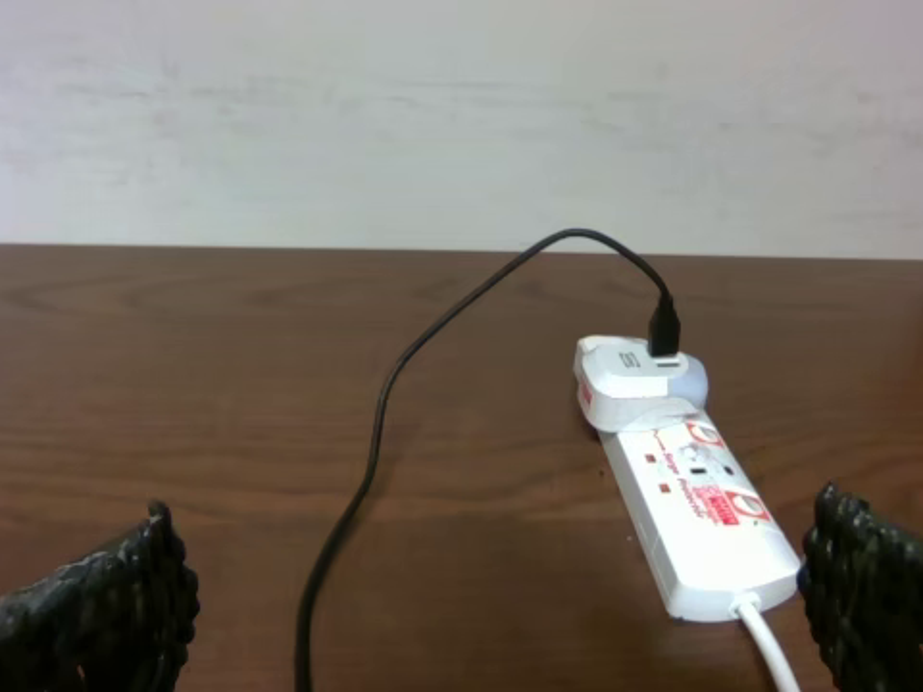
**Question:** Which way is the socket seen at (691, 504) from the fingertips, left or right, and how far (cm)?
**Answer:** 9.8 cm to the right.

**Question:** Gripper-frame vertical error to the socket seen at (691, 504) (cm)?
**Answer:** 12.2 cm down.

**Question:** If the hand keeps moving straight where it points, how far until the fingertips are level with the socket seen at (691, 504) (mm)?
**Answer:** 167 mm.

